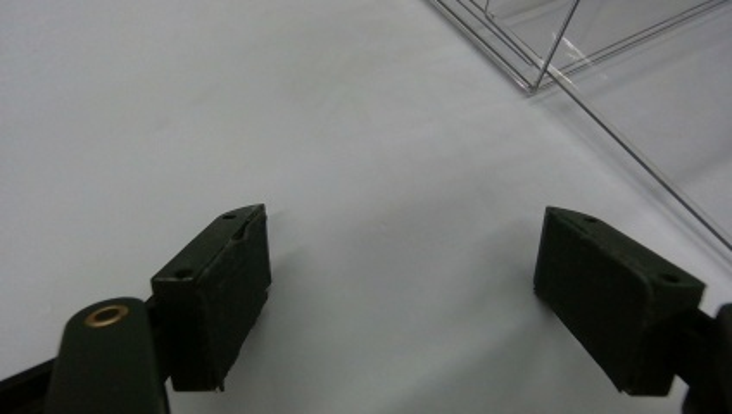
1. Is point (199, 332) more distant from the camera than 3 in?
no
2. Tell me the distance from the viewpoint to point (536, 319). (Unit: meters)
0.099 m
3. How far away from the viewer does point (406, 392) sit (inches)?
3.6 in
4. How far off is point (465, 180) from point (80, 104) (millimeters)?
144 mm
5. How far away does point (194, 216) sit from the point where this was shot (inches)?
4.6 in
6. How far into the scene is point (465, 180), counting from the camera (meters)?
0.121 m
